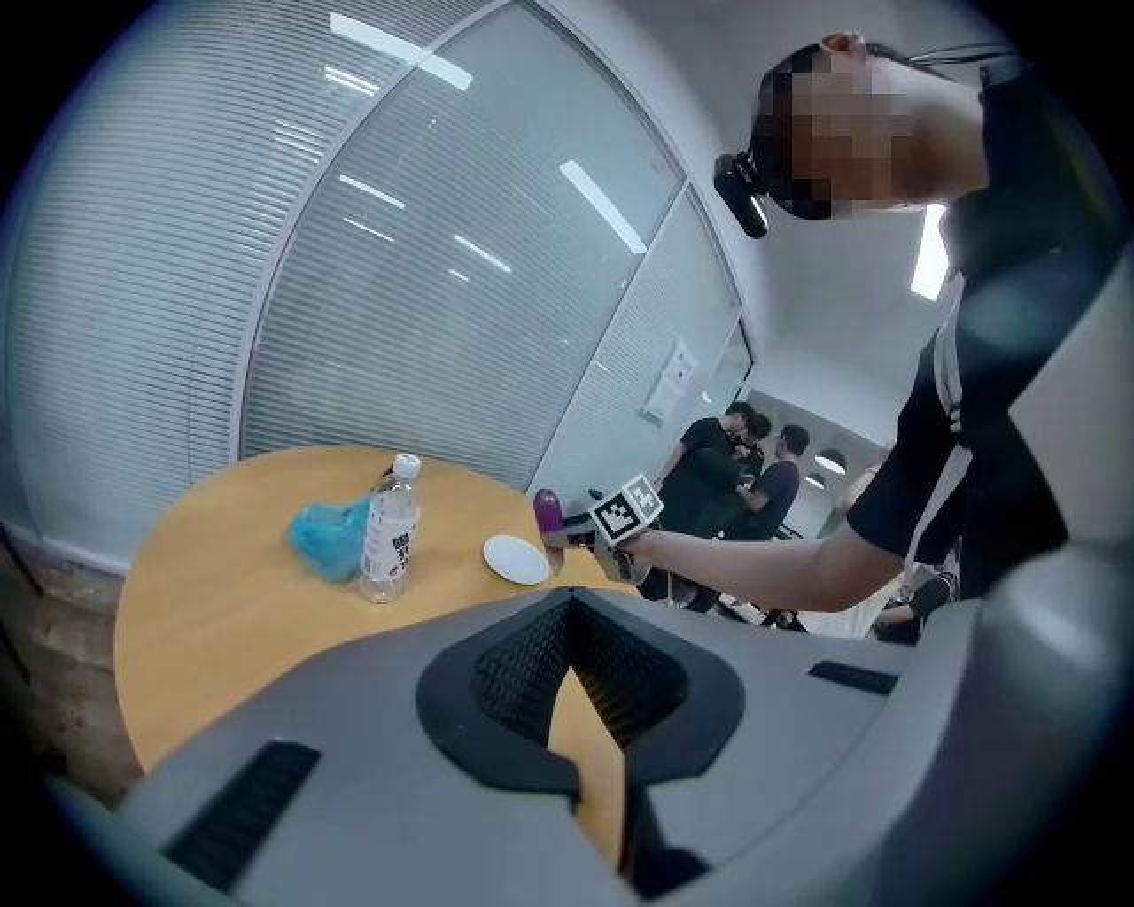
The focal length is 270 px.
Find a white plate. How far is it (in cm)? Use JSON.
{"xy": [509, 555], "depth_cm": 58.2}
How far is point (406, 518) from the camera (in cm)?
30.3
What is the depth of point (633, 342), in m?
1.21
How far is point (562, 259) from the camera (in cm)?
82.3
